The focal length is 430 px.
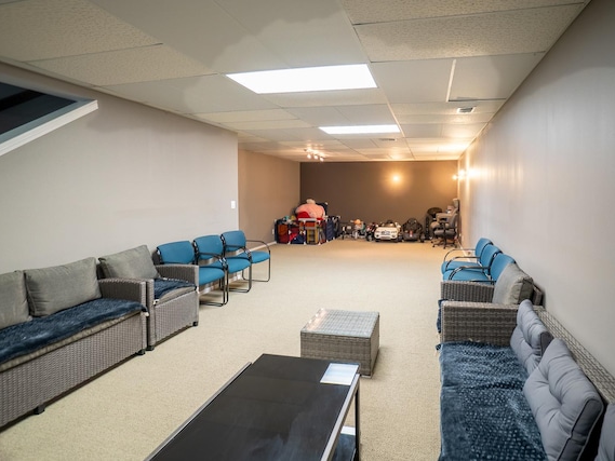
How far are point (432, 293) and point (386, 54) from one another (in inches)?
148

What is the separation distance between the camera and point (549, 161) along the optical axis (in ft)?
9.62

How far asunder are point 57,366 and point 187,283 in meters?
1.69

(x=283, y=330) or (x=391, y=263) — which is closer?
(x=283, y=330)

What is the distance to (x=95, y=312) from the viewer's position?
334cm

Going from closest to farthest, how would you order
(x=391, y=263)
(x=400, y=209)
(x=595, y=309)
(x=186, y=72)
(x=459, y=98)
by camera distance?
1. (x=595, y=309)
2. (x=186, y=72)
3. (x=459, y=98)
4. (x=391, y=263)
5. (x=400, y=209)

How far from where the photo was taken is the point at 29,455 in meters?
2.34

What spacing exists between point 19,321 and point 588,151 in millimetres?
3786

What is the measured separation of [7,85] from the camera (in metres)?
3.97

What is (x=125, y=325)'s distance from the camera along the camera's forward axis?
11.7ft

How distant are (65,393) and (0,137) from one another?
6.64ft

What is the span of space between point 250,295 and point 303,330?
2625 millimetres

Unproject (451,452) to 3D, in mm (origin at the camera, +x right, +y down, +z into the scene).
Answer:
(575, 890, 1708)

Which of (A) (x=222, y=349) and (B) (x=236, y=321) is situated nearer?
(A) (x=222, y=349)

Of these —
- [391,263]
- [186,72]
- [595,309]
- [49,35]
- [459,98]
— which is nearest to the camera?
[595,309]

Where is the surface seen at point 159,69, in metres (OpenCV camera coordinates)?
(-1.17, -1.27, 3.36)

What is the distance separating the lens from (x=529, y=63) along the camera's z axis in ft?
10.6

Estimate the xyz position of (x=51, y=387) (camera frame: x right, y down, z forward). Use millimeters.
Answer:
(-1718, 1051, 2861)

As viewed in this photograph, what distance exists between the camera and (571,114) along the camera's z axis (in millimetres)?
2488

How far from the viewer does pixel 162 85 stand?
12.7 ft

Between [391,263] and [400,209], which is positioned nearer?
[391,263]

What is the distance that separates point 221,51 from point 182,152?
8.88 ft

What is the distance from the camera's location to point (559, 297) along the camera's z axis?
272 cm
